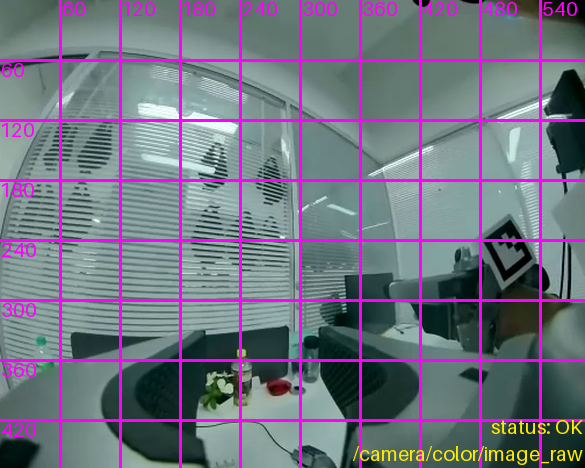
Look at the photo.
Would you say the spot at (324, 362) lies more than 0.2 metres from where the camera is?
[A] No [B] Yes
A
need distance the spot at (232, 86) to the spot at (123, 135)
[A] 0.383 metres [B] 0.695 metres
B
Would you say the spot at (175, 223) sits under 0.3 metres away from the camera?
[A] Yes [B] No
B
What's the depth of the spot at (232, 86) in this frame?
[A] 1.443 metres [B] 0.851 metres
B
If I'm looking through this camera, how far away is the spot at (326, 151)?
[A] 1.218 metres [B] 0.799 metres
A
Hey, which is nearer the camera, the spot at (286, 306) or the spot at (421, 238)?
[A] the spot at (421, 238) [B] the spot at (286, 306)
B
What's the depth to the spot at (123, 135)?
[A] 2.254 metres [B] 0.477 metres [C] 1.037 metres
B
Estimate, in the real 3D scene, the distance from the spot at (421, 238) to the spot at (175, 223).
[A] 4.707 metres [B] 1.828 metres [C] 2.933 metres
B
